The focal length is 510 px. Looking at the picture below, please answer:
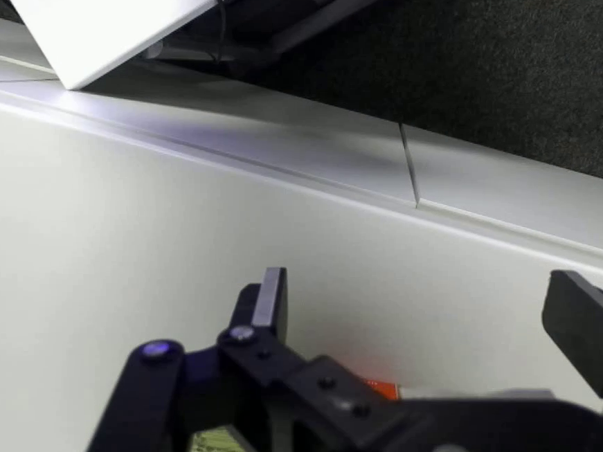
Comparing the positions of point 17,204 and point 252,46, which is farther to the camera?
point 252,46

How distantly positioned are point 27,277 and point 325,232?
284 millimetres

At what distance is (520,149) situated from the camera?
1.273 meters

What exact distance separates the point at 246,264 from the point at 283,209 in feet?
0.200

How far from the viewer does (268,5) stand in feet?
3.625

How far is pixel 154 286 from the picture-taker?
46.4 centimetres

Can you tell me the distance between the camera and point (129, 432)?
8.6 cm

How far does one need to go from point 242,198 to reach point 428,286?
0.172 meters

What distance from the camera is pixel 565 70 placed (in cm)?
119.9

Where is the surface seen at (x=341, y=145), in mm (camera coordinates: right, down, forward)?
(54, -108, 678)

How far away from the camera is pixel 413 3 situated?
3.940 feet

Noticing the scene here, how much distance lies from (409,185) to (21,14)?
456 mm

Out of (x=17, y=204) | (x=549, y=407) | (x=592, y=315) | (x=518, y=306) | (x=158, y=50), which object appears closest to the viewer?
(x=549, y=407)

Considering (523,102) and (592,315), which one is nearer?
(592,315)

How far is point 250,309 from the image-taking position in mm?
132

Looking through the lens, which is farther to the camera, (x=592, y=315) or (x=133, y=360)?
(x=592, y=315)

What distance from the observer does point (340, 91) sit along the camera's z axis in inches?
50.96

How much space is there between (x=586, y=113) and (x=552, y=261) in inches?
40.00

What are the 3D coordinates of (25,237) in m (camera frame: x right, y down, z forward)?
(-0.247, 0.010, 0.469)

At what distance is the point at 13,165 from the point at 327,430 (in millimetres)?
452

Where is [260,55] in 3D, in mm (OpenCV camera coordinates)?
(-91, -385, 1148)

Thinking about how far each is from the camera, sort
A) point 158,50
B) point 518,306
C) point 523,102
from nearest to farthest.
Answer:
point 518,306, point 158,50, point 523,102

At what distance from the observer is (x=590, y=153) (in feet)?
4.092
